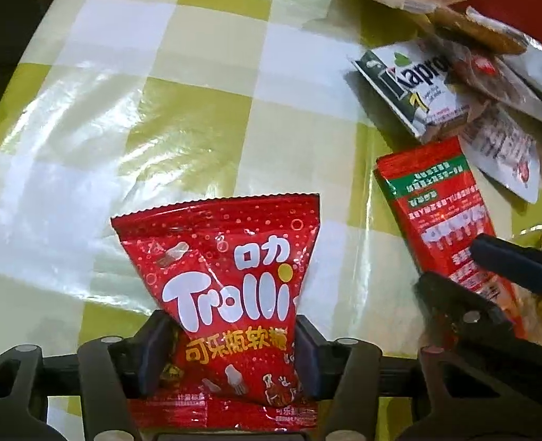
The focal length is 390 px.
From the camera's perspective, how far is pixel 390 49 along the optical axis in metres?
0.204

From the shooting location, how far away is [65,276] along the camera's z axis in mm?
154

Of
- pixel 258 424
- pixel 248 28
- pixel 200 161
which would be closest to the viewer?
pixel 258 424

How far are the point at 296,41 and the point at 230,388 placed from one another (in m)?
0.182

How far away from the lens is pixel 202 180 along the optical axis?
0.177 m

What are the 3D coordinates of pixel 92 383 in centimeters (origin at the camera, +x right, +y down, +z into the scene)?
(-3.8, 3.5, 7.4)

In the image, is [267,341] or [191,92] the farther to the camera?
[191,92]

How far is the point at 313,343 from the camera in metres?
0.114

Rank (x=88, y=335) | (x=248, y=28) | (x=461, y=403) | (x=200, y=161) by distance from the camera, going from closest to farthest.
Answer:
(x=461, y=403)
(x=88, y=335)
(x=200, y=161)
(x=248, y=28)

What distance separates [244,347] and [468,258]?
0.130 meters

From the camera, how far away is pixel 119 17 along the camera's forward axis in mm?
193

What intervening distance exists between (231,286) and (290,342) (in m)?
0.029

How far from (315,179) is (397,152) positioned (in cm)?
5.2

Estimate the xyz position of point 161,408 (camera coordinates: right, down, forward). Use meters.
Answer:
(-0.038, 0.067, 0.125)

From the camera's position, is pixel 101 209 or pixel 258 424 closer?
pixel 258 424

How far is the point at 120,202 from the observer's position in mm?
167

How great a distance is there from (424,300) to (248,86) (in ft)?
0.454

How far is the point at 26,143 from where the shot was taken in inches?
6.48

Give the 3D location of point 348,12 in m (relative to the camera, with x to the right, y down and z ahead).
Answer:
(0.052, -0.132, 0.224)

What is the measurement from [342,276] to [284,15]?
15.3 centimetres

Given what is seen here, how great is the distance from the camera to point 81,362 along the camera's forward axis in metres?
0.083

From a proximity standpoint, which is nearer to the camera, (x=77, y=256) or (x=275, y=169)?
(x=77, y=256)

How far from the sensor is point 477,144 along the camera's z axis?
21.5cm
